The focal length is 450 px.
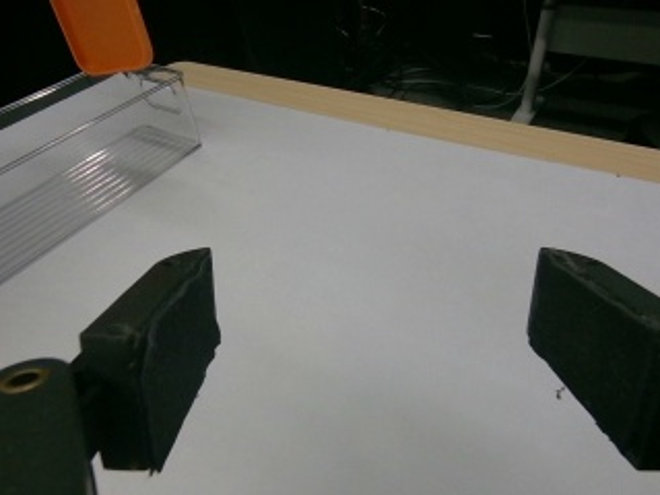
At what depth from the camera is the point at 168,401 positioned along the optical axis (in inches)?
2.90

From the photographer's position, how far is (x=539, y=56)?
1.466 metres

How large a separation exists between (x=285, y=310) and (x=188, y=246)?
0.102 metres

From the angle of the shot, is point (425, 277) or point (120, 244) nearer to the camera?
point (425, 277)

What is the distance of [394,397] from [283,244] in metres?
0.141

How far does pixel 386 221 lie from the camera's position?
336 millimetres

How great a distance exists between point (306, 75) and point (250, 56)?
8.43 inches

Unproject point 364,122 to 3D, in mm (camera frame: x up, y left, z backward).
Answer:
(136, -37, -489)

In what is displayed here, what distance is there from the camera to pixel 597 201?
1.084ft

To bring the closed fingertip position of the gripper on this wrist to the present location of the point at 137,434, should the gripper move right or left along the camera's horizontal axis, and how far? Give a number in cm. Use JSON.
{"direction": "left", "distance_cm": 3.9}

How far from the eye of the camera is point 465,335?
10.19 inches

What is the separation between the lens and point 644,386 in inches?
2.62

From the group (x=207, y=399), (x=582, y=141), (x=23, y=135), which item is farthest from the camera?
(x=23, y=135)

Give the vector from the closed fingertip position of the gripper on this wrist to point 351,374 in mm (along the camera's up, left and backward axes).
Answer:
(-64, -2, -135)

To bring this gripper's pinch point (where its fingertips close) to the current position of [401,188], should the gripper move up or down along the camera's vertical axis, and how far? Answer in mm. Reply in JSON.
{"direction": "up", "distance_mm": 54}

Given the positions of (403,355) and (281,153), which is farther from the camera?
(281,153)

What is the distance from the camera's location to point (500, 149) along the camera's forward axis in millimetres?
432

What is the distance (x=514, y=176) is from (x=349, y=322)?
19.4 centimetres

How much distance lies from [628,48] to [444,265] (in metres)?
1.487

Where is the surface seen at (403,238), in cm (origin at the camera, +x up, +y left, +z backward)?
(0.7, -5.3, -32.2)

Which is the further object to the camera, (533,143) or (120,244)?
(533,143)

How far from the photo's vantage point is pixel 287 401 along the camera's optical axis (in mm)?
240

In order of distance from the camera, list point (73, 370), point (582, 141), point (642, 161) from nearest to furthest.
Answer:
point (73, 370)
point (642, 161)
point (582, 141)

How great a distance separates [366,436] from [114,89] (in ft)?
1.374

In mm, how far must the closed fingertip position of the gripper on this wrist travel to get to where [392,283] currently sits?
183

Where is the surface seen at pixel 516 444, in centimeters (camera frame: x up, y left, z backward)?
(-9.4, -8.9, -21.3)

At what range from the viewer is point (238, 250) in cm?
32.9
